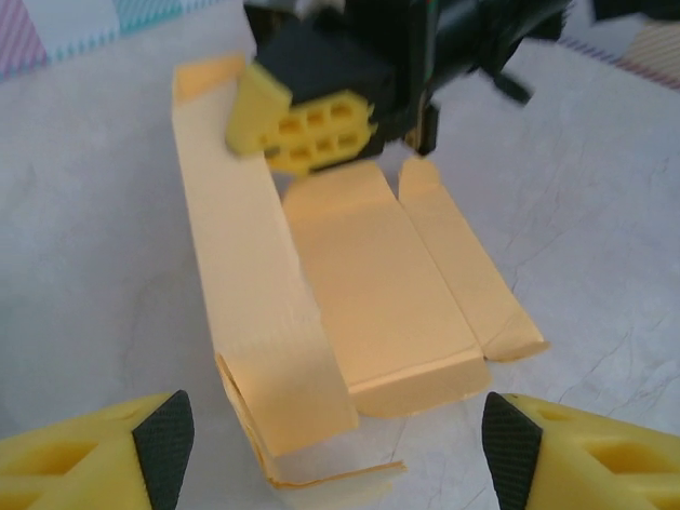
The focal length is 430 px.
the paper box @ (362, 298) camera depth ... 27.5 centimeters.
the point at (308, 298) camera depth ... 14.9 centimeters.
the point at (178, 201) camera depth ... 31.6 centimeters.
the point at (281, 68) camera depth ... 18.1 centimeters.
the point at (509, 106) camera depth ... 45.5 centimeters.
the point at (277, 400) camera depth ... 15.3 centimeters.
distance between the paper box @ (362, 298) and the point at (117, 296) ... 15.4 centimeters.
distance camera to the point at (117, 296) ... 26.2 centimeters.
